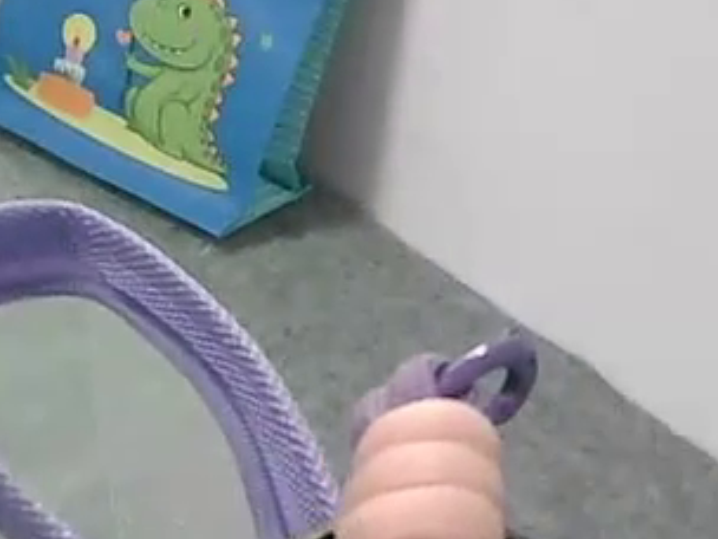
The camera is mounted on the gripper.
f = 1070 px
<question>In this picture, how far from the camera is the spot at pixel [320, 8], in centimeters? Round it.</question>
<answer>Maybe 55 cm.</answer>
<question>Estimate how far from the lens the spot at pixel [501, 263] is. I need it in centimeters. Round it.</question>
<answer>Its depth is about 56 cm.</answer>
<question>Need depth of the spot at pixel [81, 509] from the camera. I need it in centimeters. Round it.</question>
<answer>About 41 cm from the camera.</answer>
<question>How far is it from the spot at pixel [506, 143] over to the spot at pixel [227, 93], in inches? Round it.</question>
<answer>I'd say 6 in.</answer>
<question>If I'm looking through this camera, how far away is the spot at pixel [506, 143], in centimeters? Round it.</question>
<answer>Looks like 54 cm.</answer>
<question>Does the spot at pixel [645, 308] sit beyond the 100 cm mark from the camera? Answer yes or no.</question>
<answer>No.</answer>
